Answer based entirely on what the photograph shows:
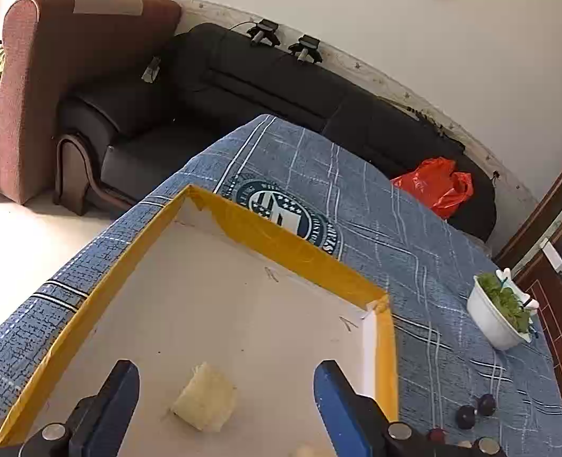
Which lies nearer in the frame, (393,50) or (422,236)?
(422,236)

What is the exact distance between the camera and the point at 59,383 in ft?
0.47

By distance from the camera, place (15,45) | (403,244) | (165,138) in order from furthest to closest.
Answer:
(165,138), (15,45), (403,244)

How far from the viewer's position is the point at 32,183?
42.68 inches

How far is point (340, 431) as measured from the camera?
8.1 centimetres

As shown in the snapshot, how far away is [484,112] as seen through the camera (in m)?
1.51

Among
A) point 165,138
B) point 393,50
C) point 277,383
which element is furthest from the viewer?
point 393,50

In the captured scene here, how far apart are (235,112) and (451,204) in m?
0.97

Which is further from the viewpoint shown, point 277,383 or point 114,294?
point 277,383

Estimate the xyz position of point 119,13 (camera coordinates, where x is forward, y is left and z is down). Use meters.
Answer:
(1.004, 0.594, -0.916)

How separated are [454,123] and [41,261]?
6.846 feet

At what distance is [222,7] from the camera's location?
1.46 m

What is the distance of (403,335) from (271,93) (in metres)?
1.32

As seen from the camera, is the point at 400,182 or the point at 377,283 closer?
the point at 377,283

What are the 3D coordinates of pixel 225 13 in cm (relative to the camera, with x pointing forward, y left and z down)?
(147.8, 23.9, -117.9)

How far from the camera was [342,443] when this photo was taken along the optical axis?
78 mm

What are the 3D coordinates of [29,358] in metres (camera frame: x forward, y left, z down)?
(0.147, 0.155, 0.077)

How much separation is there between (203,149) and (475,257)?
1.06 m

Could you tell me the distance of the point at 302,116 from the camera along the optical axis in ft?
4.79

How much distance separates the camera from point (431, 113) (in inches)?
62.44

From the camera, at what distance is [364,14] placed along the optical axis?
1.40 meters

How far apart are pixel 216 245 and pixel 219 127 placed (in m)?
1.25

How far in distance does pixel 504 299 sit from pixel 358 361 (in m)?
0.36
